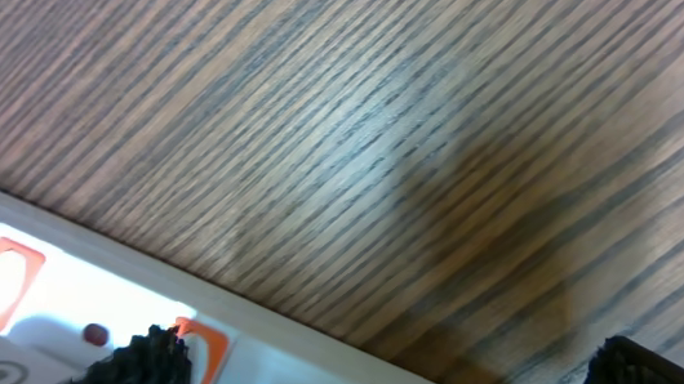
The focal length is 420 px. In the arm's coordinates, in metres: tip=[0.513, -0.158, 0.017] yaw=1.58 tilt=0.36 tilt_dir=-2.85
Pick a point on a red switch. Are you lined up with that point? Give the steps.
Red switch: pixel (201, 347)
Spot straight below the gripper: (407, 319)
Gap right in the picture ≈ -0.049 m
Gap up in the picture ≈ -0.002 m
Picture right, in the arm's axes = (cos(yaw), sin(yaw)) = (cos(1.58), sin(1.58)) = (-0.009, 1.000)
Picture up, in the arm's axes = (-sin(yaw), cos(yaw)) = (-1.000, -0.009)
Move = gap right × picture right + gap up × picture up = -0.049 × (-0.009, 1.000) + (-0.002) × (-1.000, -0.009) = (0.002, -0.049) m
Goal = tip + move = (0.513, -0.158) + (0.002, -0.049) = (0.515, -0.207) m
Length of the move = √(0.002² + (-0.049)²) = 0.049 m
Lined up (within 0.02 m)? 0.049 ≥ 0.02, so no
